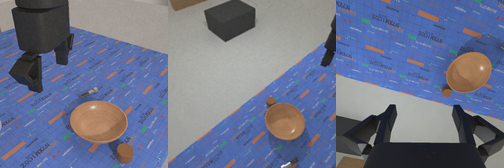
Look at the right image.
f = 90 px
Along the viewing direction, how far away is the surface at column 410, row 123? 160.7 cm
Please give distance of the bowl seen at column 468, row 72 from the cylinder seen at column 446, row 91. 12.2 cm
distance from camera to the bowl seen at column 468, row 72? 39.0 cm
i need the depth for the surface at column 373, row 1 30.6 cm
